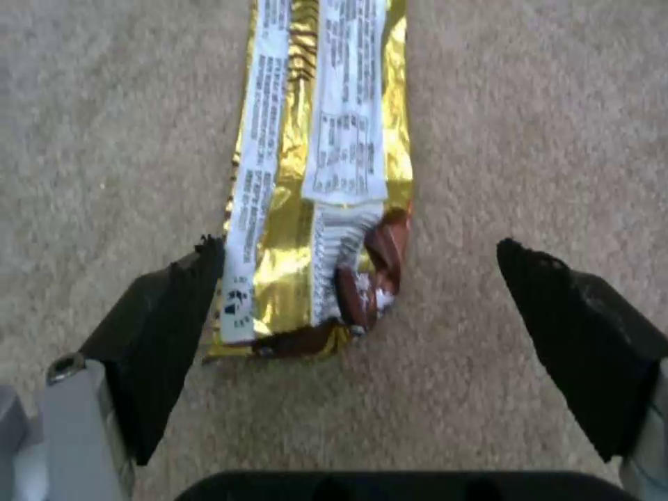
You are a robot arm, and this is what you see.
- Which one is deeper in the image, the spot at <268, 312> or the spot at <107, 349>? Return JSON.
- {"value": "spot at <268, 312>"}
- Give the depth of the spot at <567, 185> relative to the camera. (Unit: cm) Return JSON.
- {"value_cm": 14.8}
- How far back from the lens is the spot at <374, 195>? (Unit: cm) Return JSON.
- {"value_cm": 12.8}
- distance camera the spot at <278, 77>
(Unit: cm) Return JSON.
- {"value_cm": 13.8}
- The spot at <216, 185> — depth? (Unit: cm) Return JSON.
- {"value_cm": 13.6}
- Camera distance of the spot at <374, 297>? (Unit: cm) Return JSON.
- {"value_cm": 12.4}
